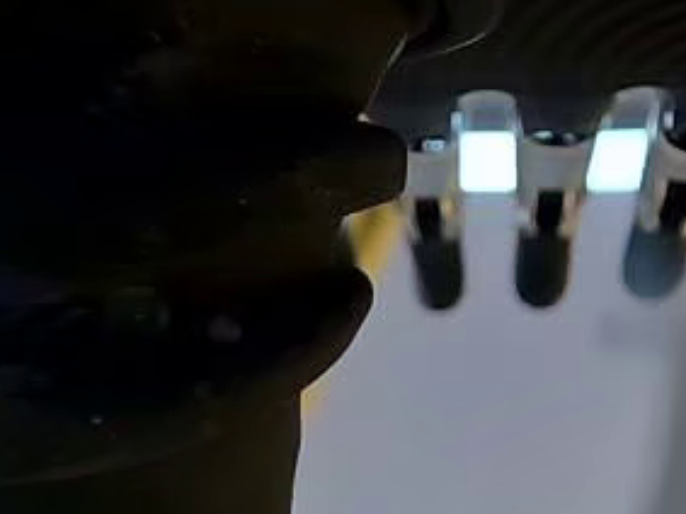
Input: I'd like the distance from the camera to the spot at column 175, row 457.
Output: Roughly 0.064 metres.
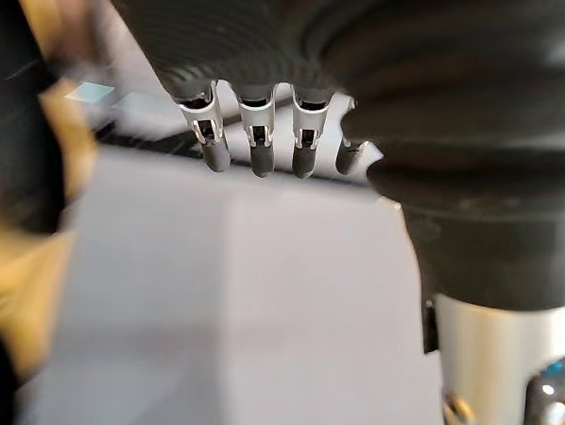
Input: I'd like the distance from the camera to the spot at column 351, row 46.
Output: Roughly 0.055 metres.
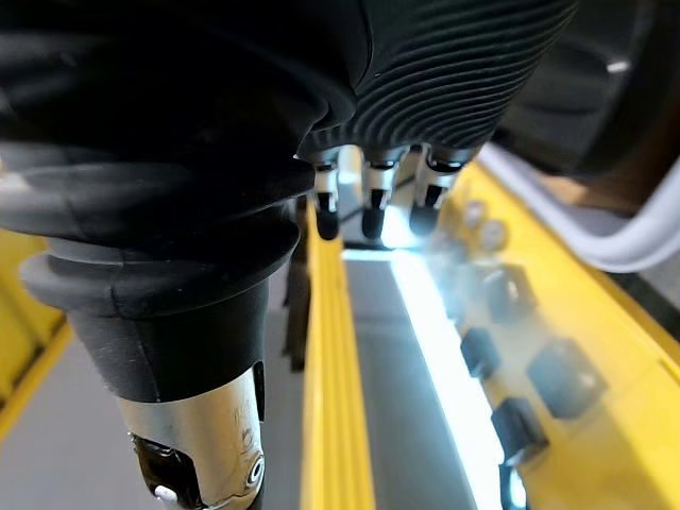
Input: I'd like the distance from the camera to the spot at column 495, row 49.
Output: Roughly 0.071 metres.
